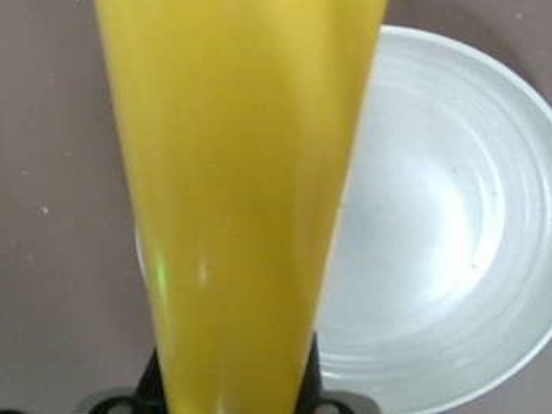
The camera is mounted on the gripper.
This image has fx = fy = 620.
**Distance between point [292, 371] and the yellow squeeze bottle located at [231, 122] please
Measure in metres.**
0.052 metres.

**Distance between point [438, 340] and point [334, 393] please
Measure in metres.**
0.193 metres.

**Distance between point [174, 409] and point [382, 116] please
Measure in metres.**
0.178 metres.

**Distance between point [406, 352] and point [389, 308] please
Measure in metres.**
0.024 metres.

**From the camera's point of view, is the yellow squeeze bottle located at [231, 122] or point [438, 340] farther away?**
Point [438, 340].

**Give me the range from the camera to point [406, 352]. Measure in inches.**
12.3 inches.

